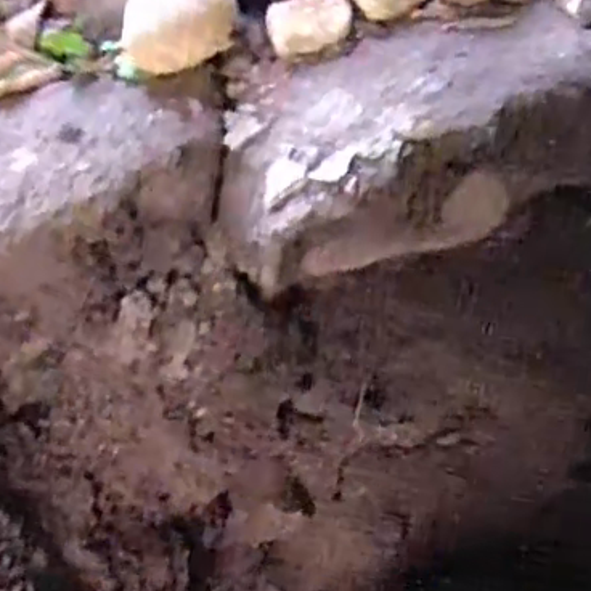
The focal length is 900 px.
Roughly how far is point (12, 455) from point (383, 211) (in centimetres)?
34.1

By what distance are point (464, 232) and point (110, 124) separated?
0.241m

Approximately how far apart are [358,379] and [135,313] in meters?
0.275

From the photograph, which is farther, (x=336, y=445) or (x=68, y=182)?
(x=336, y=445)

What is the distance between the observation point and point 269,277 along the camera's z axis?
0.606 metres

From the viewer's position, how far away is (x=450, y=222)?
2.040ft

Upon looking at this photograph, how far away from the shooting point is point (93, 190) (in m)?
0.584

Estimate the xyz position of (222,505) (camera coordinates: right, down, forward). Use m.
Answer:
(-0.072, 0.206, 0.875)

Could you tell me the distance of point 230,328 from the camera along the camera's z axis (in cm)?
65.9

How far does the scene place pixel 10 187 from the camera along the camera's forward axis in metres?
0.587

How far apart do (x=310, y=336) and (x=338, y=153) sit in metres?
0.196

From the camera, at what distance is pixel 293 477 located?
2.975ft

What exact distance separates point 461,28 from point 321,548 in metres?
0.596

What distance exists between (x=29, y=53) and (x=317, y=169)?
215 mm

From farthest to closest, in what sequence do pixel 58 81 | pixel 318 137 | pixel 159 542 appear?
pixel 159 542 → pixel 58 81 → pixel 318 137

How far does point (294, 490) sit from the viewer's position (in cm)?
91.7

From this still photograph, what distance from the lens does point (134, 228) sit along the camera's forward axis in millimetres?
612

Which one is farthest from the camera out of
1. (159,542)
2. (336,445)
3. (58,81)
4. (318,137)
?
(336,445)

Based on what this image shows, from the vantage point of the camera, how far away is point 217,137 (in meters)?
0.607

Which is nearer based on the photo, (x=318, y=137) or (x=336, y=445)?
(x=318, y=137)

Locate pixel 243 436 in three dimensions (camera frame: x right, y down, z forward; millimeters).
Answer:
(-44, 120, 764)

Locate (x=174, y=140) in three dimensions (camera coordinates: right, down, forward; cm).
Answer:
(-7.4, -9.3, 59.7)
